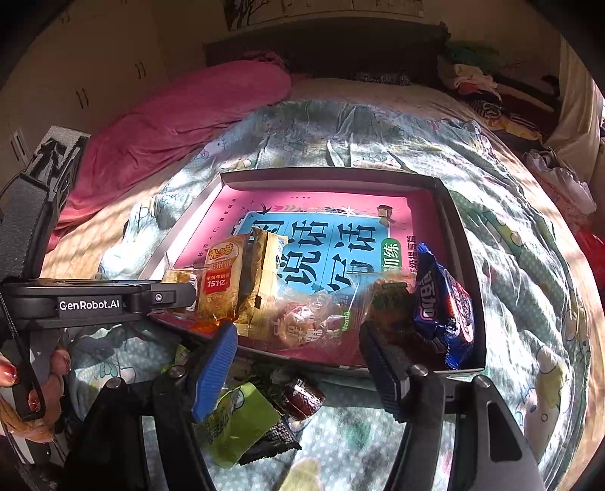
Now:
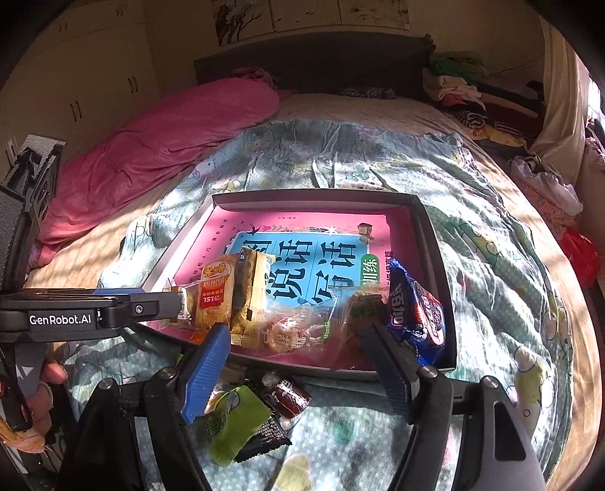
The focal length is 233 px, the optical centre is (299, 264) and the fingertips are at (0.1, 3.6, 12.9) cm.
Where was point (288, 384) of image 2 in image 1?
[299, 383]
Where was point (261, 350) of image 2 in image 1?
[270, 342]
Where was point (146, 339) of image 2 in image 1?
[146, 327]
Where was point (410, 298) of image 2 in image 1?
[442, 289]
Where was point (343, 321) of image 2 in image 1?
[364, 311]
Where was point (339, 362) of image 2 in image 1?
[358, 358]
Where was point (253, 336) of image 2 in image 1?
[261, 326]
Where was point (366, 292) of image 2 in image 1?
[389, 279]
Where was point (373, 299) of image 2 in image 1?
[398, 287]
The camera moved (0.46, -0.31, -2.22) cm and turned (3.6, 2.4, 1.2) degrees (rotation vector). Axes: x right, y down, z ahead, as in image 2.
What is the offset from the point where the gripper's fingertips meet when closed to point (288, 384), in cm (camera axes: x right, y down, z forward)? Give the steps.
Same point in image 1: (299, 383)
Lens distortion: too large to triangulate
Depth by eye ≈ 15.1 cm
Right of the camera ≈ -0.8 cm
Down from the camera ≈ 8.7 cm
Offset = (right, down, depth) − fingertips = (-0.8, 8.7, 15.1) − (0.1, 3.6, 12.9) = (-0.9, 5.1, 2.2) cm
Between the fingers? no
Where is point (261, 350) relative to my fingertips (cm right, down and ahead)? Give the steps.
Same point in image 1: (270, 342)
Lens distortion: too large to triangulate
Depth by eye ≈ 16.5 cm
Right of the camera ≈ -2.9 cm
Down from the camera ≈ 6.5 cm
Offset = (right, down, depth) − fingertips = (-2.9, 6.5, 16.5) − (0.1, 3.6, 12.9) = (-3.0, 2.9, 3.6) cm
Between the fingers? no
